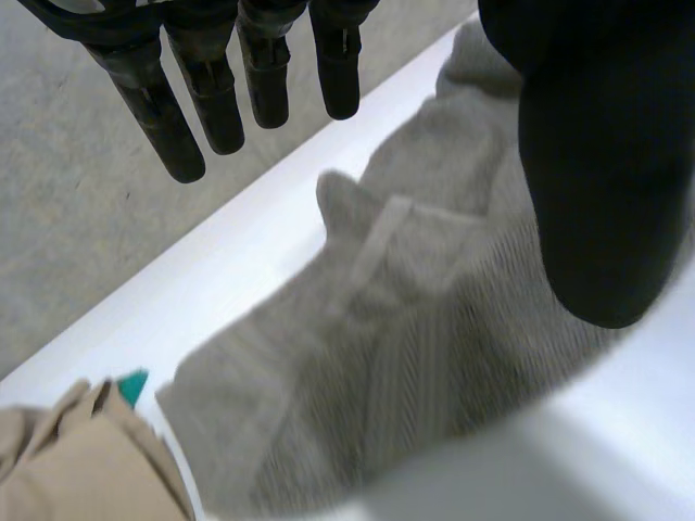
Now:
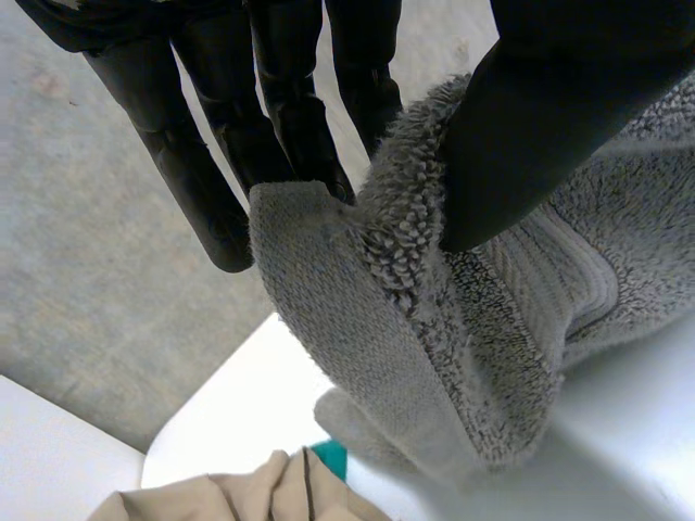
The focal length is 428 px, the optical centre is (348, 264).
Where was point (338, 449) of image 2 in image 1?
[139, 378]
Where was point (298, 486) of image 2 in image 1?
[86, 409]
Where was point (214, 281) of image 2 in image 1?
[77, 235]
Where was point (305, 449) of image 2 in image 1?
[108, 378]
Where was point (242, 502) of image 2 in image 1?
[38, 424]
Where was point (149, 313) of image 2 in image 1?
[0, 258]
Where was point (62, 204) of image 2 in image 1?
out of view
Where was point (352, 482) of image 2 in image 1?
[138, 406]
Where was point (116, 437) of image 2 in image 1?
out of view
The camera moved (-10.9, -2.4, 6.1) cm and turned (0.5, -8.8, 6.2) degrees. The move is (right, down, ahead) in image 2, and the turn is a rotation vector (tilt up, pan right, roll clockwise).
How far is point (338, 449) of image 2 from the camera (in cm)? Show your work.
In image 1: (139, 378)
Lens distortion: small
Corrected for the turn = (139, 378) rotated by (-0.5, 8.8, -6.2) degrees = (227, 393)
Shift in x = 227 - 338 = -111 px
Pixels from centre = 227 - 348 = -121 px
Depth = (focal length * move right - pixels from centre * move ahead) / shift = (428 * (-10.9) - (-121) * 6.1) / (-111) = (-4665.2 - (-738.1)) / (-111) = -3927.1 / (-111) = 35.4 cm
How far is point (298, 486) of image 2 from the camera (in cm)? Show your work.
In image 1: (86, 409)
Lens distortion: small
Corrected for the turn = (86, 409) rotated by (-0.5, 8.8, -6.2) degrees = (184, 425)
Shift in x = 184 - 298 = -114 px
Pixels from centre = 184 - 348 = -164 px
Depth = (focal length * move right - pixels from centre * move ahead) / shift = (428 * (-10.9) - (-164) * 6.1) / (-114) = (-4665.2 - (-1000.4)) / (-114) = -3664.8 / (-114) = 32.1 cm
